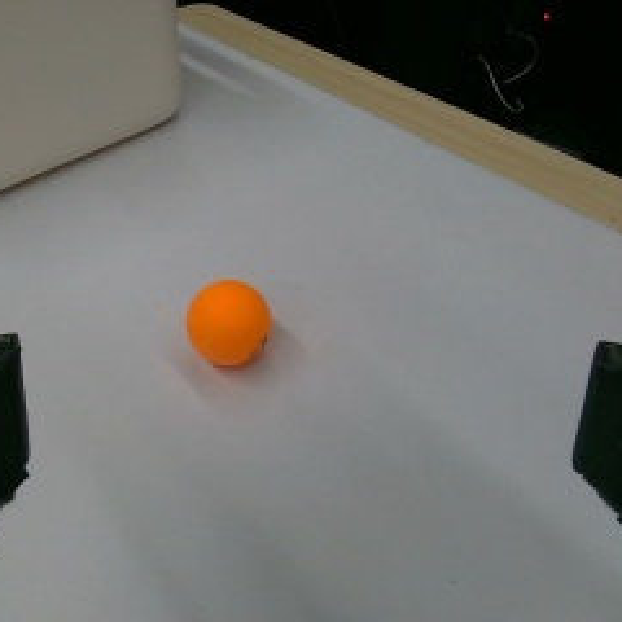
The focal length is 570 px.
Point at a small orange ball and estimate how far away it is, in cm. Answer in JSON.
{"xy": [229, 322], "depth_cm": 24.7}
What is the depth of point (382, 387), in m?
0.26
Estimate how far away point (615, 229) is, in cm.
36.8
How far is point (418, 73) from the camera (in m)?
1.43
